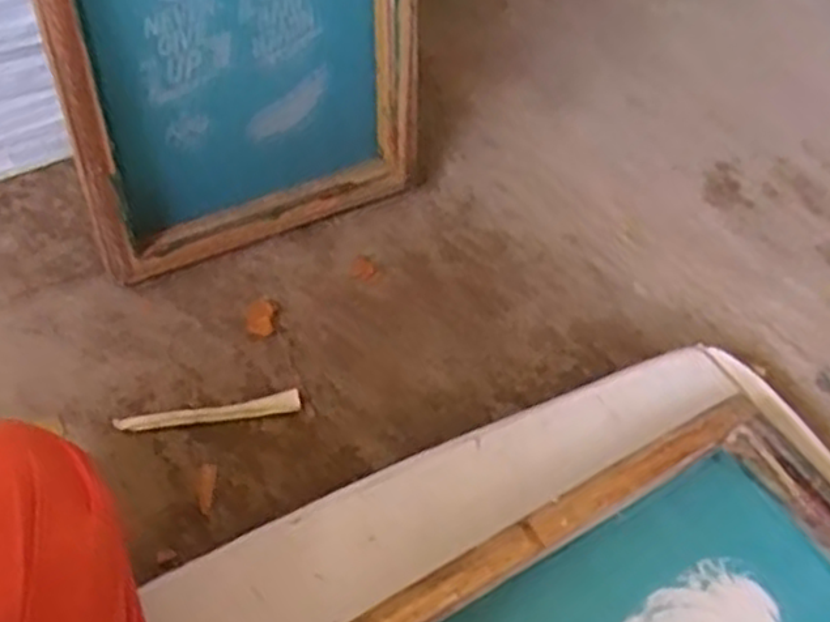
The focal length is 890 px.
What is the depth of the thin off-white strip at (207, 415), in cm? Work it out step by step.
Edges: (120, 432), (302, 399)
Actual size ~ 17.1 cm
Apparent size = sqrt((302 - 120)**2 + (432 - 399)**2) = 185 px
Depth = focal length * actual size / apparent size = 890 * 17.1 / 185 = 82.3 cm
